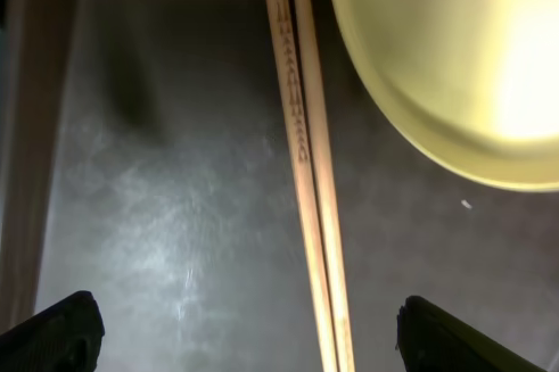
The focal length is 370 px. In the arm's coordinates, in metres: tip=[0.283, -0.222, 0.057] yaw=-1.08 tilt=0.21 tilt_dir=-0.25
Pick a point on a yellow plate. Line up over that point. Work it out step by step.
Yellow plate: pixel (481, 50)
Where the gripper would land: (226, 219)
Gap right in the picture: about 0.099 m
Gap up in the picture: about 0.068 m
Picture right, in the arm's axes = (cos(yaw), sin(yaw)) = (cos(-1.08), sin(-1.08)) = (0.471, -0.882)
Picture up, in the arm's axes = (-sin(yaw), cos(yaw)) = (0.882, 0.471)
Move = gap right * picture right + gap up * picture up = 0.099 * (0.471, -0.882) + 0.068 * (0.882, 0.471) = (0.107, -0.055) m
New position = tip + move = (0.283, -0.222) + (0.107, -0.055) = (0.390, -0.277) m
Length of the move = sqrt(0.107^2 + (-0.055)^2) = 0.120 m
Already lined up (within 0.02 m)? 0.120 >= 0.02, so no
